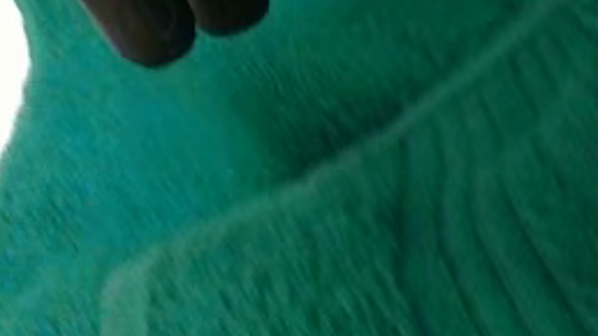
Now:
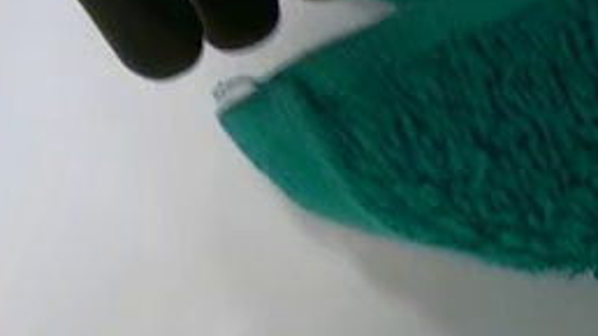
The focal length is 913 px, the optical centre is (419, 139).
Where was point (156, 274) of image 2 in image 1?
out of view
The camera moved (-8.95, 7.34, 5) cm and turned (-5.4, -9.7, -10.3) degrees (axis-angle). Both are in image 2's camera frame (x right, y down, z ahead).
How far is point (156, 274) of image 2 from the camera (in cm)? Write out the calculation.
Match in image 1: out of view, so can't triangulate
Depth ≈ 22.4 cm
